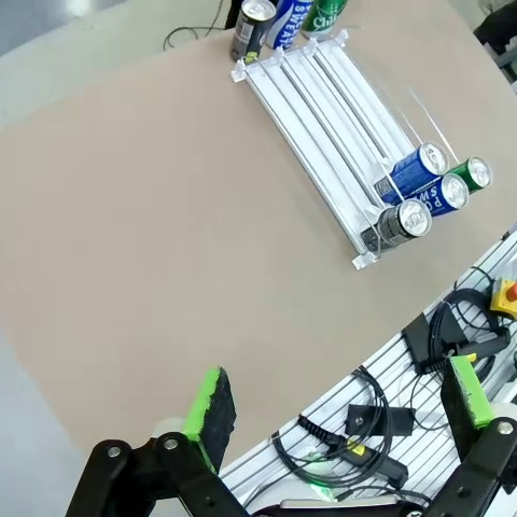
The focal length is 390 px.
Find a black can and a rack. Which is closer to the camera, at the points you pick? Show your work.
Black can: at (407, 221), depth ≈ 50.1 cm
Rack: at (347, 140), depth ≈ 62.8 cm
Depths: 50.1 < 62.8
Closer: black can
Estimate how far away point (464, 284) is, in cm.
86.7
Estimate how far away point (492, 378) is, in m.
0.846
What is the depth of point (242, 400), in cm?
50.9
